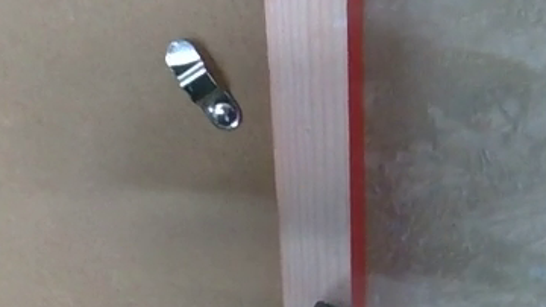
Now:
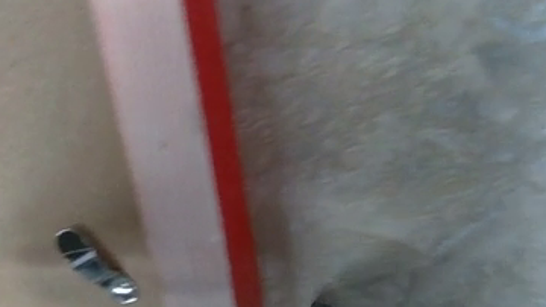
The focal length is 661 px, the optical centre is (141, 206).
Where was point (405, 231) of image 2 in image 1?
[520, 47]
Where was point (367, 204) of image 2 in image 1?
[483, 17]
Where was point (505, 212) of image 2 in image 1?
out of view
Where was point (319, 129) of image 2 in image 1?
out of view
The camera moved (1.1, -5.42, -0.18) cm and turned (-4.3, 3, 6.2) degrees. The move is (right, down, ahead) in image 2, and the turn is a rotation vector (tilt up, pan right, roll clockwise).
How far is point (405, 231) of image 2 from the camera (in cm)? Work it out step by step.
Match in image 1: (520, 47)
Lens distortion: small
Corrected for the turn = (520, 47) rotated by (4.3, -3, -6.2) degrees = (462, -40)
Parallax in y = -40 − 231 = -271 px
Pixels from centre = -40 − 206 = -246 px
Depth = (focal length × move down − pixels from centre × move ahead) ÷ parallax = (661 × (-5.42) − (-246) × (-0.18)) ÷ (-271) = (-3582.62 − 44.28) ÷ (-271) = -3626.9 ÷ (-271) = 13.4 cm
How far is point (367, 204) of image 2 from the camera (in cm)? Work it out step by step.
Match in image 1: (483, 17)
Lens distortion: small
Corrected for the turn = (483, 17) rotated by (4.3, -3, -6.2) degrees = (424, -67)
Parallax in y = -67 − 204 = -271 px
Pixels from centre = -67 − 206 = -273 px
Depth = (focal length × move down − pixels from centre × move ahead) ÷ parallax = (661 × (-5.42) − (-273) × (-0.18)) ÷ (-271) = (-3582.62 − 49.14) ÷ (-271) = -3631.76 ÷ (-271) = 13.4 cm
